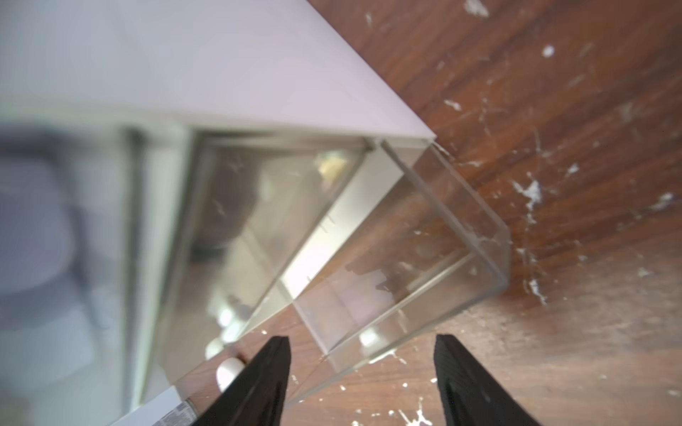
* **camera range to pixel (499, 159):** 9.6 centimeters
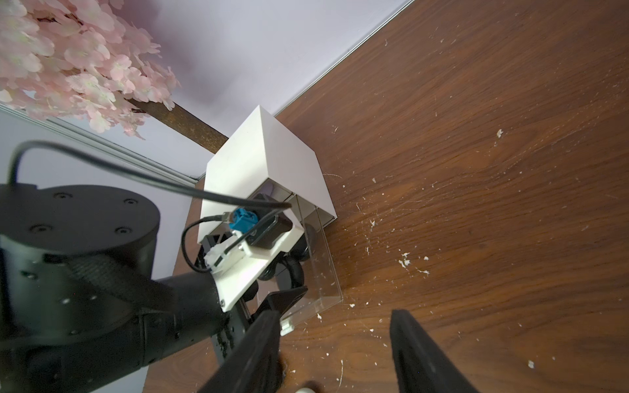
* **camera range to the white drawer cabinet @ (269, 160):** 30.0 centimeters
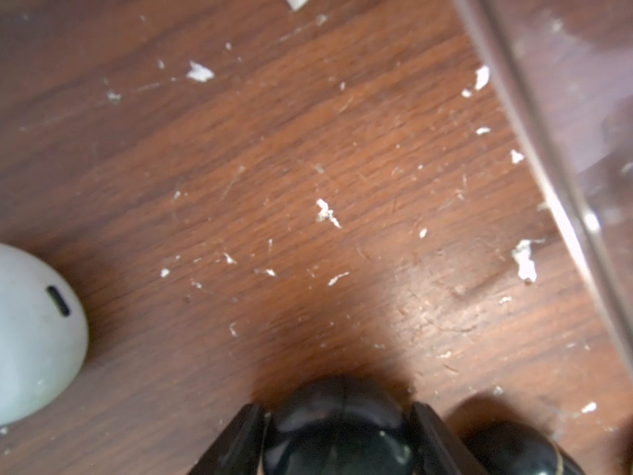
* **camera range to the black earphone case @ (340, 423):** 7.3 centimeters
